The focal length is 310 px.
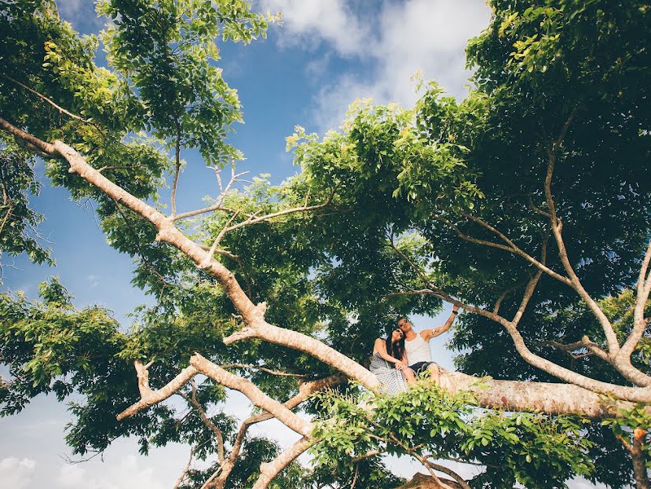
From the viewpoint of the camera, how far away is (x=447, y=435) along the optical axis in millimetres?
5066

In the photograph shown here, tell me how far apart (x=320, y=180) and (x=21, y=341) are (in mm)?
10089

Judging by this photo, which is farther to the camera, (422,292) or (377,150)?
(422,292)

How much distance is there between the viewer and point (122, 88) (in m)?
6.79

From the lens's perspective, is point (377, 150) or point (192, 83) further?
point (192, 83)

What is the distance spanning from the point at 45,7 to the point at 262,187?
6.14 m

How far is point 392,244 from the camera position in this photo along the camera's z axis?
7814 mm

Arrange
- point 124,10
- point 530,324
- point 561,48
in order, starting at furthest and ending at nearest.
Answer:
point 530,324
point 124,10
point 561,48

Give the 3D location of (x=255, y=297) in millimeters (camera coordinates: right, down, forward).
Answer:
(-2298, 1735, 9899)

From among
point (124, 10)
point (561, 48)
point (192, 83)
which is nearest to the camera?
point (561, 48)

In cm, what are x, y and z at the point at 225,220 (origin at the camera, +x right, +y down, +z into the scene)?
(-289, -69, 872)

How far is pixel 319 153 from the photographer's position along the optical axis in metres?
6.17

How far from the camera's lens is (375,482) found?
7.04 meters

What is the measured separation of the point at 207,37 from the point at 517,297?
10139 millimetres

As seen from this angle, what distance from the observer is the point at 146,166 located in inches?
343

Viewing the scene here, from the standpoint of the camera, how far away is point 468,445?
4.76 meters

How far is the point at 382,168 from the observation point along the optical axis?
20.1ft

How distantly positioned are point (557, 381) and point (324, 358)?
26.4ft

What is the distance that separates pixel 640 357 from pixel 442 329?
16.0ft

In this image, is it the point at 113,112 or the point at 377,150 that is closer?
the point at 377,150

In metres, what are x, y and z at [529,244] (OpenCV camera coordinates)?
(5.04, 0.01, 7.70)

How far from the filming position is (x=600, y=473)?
25.0ft

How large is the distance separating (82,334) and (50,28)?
298 inches
